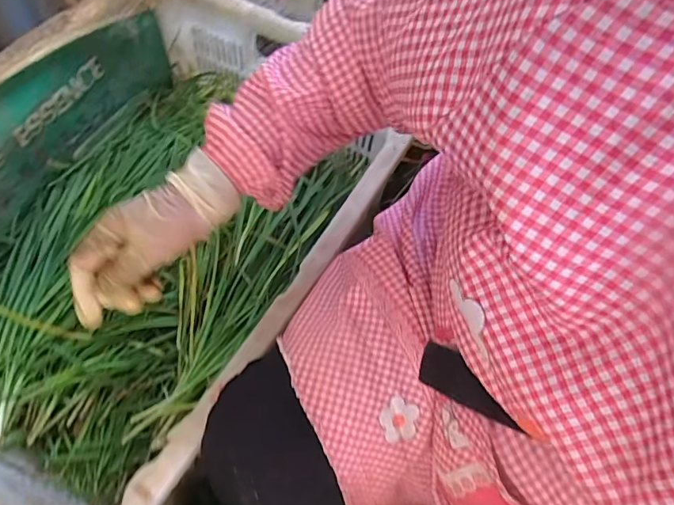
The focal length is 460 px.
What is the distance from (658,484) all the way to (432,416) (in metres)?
0.189

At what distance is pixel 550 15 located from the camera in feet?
0.561

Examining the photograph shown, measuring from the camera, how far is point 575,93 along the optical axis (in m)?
0.174

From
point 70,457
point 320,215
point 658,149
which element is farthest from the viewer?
point 320,215

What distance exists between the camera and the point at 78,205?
25.28 inches

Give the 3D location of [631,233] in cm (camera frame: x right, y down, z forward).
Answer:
(10.2, -0.5, 18.0)

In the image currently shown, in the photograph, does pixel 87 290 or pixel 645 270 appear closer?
pixel 645 270

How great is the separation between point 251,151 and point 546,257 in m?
0.232

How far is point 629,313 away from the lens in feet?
0.627

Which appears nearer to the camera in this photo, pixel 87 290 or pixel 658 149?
pixel 658 149

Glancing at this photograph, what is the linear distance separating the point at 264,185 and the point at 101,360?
0.322 meters

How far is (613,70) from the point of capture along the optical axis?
16.5 cm

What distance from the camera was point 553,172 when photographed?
0.605 feet

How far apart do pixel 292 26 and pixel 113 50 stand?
10.11 inches

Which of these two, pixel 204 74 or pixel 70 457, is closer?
pixel 70 457

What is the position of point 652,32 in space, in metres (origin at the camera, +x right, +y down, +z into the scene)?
(0.089, -0.061, 0.155)

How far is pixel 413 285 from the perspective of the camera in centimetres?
38.6

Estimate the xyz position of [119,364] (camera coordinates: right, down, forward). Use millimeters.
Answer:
(-265, 136, 518)

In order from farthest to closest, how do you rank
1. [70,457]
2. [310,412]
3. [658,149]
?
[70,457], [310,412], [658,149]

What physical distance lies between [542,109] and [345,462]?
0.883 feet

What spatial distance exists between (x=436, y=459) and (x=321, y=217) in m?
0.360

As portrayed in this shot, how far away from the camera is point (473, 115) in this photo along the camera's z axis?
20.2 cm

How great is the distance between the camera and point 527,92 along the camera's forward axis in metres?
0.179
